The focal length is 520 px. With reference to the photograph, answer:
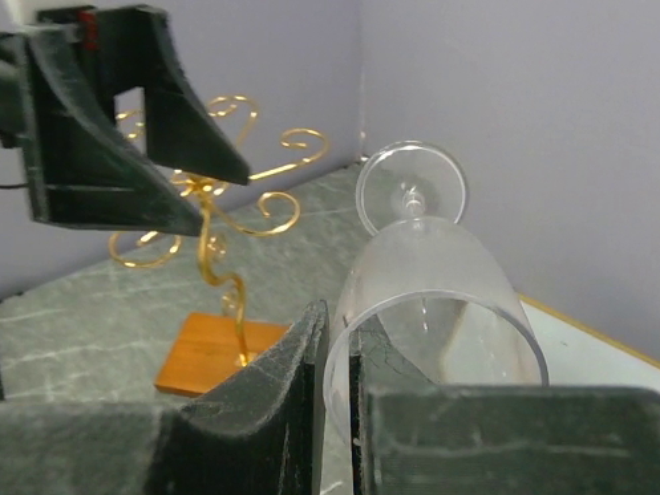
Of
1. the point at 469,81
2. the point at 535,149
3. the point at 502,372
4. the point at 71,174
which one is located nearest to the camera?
the point at 502,372

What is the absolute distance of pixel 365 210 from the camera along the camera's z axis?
31.9 cm

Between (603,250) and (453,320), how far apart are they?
1.792ft

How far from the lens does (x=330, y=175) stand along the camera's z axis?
1.007 meters

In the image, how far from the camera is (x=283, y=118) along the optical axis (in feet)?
3.030

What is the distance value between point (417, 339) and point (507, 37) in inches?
22.63

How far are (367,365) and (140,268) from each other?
0.821 metres

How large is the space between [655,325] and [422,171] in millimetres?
462

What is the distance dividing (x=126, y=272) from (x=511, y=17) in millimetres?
671

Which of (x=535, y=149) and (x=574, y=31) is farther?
(x=535, y=149)

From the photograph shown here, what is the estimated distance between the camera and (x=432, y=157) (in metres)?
0.307

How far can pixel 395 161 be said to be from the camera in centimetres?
30.9

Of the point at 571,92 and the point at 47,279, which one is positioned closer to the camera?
the point at 571,92

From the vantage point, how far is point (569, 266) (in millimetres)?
686

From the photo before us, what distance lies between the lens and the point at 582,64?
1.809 ft

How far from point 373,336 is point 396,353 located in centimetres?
1.2

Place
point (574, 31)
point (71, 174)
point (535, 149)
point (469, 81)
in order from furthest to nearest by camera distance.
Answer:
1. point (469, 81)
2. point (535, 149)
3. point (574, 31)
4. point (71, 174)

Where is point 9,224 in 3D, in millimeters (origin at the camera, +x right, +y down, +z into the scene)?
(-470, -33, 794)

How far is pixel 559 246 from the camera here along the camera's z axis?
68.7 cm

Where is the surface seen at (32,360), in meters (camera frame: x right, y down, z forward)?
(-0.412, 0.157, 0.745)

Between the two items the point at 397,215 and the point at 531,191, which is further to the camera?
the point at 531,191

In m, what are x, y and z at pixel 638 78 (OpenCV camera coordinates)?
(0.308, -0.169, 0.501)

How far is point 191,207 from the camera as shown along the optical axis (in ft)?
0.944
